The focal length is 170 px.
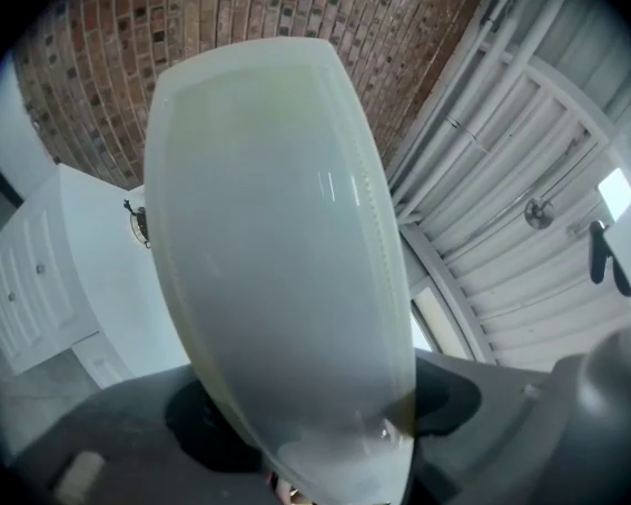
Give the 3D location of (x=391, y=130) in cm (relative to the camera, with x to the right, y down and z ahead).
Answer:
(55.2, -91.9, 103.4)

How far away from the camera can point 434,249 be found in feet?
5.04

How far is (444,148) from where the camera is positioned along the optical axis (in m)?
0.93

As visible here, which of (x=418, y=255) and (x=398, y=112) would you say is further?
(x=418, y=255)

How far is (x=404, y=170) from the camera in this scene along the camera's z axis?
1.26m

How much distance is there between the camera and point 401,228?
1.66 m

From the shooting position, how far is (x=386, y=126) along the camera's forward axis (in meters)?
0.99

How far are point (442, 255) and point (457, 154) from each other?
3.452ft

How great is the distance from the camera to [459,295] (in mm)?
1299

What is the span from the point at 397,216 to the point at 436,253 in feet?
2.04

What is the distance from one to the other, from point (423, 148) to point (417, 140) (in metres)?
0.07

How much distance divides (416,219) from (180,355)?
2.06 meters

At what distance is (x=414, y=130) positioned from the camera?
3.379ft

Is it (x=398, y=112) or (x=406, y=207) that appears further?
(x=406, y=207)

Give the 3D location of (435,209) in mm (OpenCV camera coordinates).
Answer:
(1182, -438, 1416)

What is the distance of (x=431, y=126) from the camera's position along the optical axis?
2.993 feet

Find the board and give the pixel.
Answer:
[275, 253]
